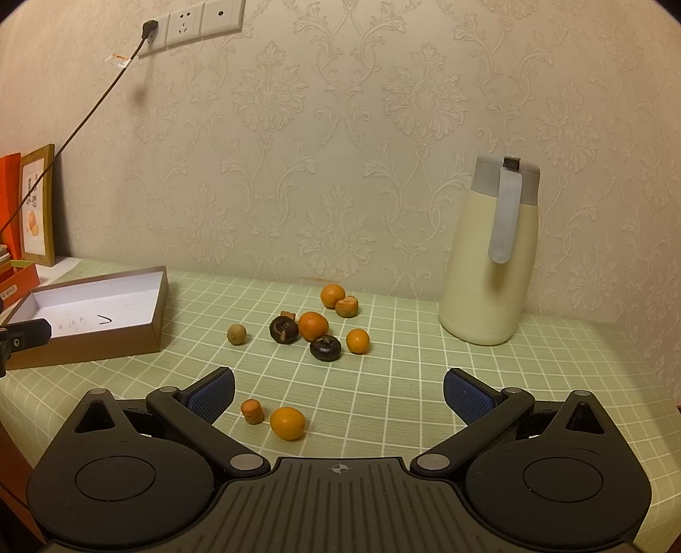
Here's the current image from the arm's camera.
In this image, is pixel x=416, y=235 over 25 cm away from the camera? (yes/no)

Yes.

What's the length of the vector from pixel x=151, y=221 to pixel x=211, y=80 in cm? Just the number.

33.0

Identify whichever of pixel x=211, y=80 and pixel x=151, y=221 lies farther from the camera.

pixel x=151, y=221

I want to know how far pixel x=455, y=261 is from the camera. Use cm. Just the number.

43.1

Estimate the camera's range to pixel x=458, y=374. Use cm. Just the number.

12.3

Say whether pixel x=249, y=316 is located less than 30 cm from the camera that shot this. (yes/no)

No.

